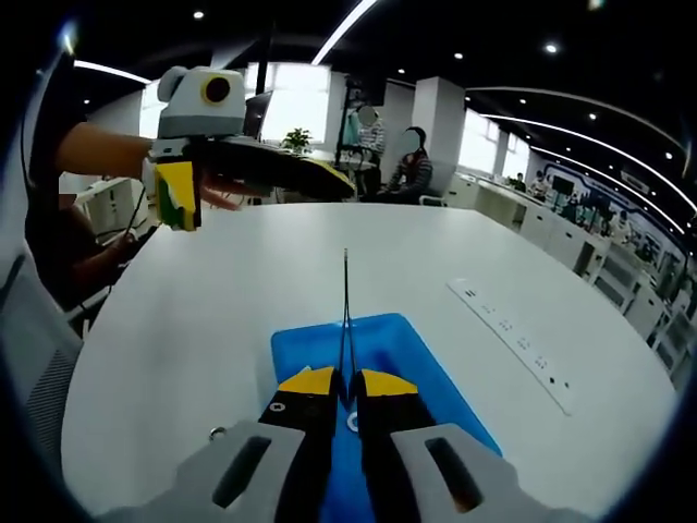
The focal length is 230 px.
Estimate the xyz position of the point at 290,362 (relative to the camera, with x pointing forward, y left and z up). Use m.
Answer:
(0.177, 0.050, -0.081)

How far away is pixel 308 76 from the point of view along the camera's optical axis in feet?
10.203

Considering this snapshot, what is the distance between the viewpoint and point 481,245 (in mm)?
541

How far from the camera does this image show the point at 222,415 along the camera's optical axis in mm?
142

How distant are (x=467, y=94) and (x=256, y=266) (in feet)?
17.203

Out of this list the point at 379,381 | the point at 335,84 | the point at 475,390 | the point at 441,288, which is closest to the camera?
the point at 379,381

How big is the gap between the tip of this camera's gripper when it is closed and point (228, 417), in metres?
0.126

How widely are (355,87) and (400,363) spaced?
1.967m

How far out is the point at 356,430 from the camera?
148mm

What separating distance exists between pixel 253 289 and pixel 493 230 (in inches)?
30.82

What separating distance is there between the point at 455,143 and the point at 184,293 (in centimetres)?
464.2

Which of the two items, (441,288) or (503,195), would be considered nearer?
(441,288)

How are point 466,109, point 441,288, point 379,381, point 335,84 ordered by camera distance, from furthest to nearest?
point 466,109 > point 335,84 > point 441,288 > point 379,381

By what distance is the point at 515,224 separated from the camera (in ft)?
9.289

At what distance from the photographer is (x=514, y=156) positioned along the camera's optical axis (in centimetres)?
462.3

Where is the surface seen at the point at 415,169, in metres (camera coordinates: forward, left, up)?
(1.934, -0.607, 0.897)

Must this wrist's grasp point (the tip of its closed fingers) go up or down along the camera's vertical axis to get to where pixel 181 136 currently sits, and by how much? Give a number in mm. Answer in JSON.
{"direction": "up", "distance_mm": 161}

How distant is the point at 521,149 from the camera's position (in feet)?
14.887

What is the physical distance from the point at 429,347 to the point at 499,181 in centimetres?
572.5

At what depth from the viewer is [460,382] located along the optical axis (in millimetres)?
198

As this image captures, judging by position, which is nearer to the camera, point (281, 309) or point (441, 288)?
point (281, 309)

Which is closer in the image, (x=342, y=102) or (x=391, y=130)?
(x=342, y=102)

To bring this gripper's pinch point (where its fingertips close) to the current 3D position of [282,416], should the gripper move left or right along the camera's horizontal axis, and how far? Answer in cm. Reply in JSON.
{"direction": "left", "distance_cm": 2.7}

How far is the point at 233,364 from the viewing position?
0.627ft

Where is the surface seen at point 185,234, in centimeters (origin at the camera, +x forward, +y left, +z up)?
(41.1, 36.3, 7.0)

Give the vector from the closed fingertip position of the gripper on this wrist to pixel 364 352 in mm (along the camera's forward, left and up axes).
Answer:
(90, -10, -23)

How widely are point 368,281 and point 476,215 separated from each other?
74.9 cm
